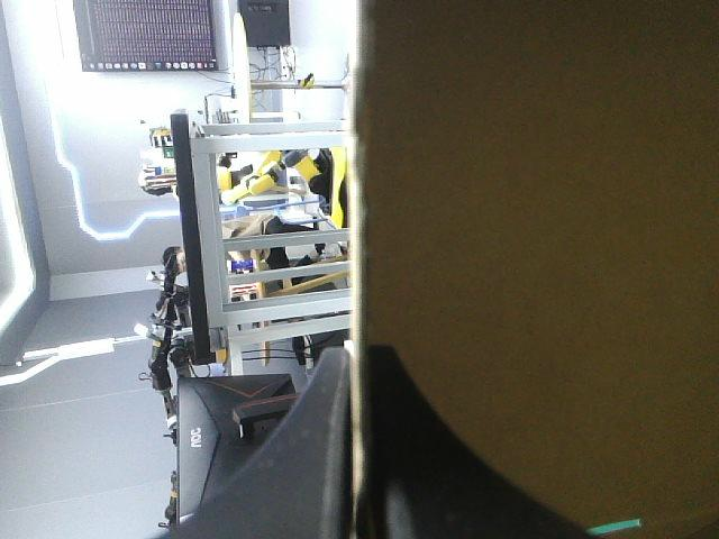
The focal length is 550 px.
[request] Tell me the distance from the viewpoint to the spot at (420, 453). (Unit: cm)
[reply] ~7.6 cm.
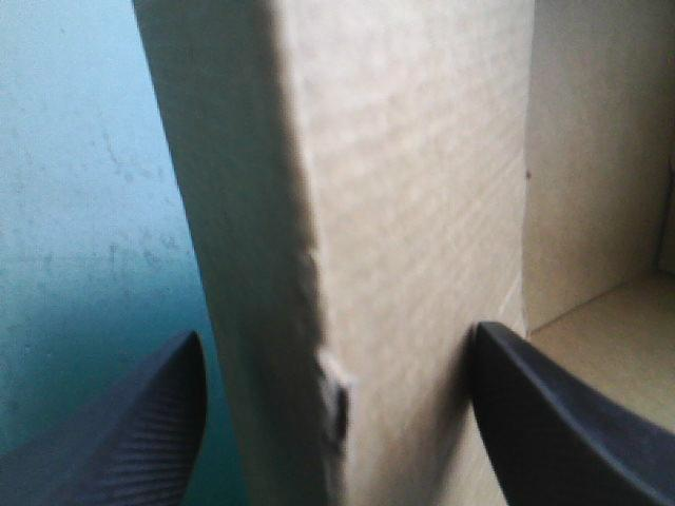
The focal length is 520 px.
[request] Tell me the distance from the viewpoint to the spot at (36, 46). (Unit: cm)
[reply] ~32.3 cm.
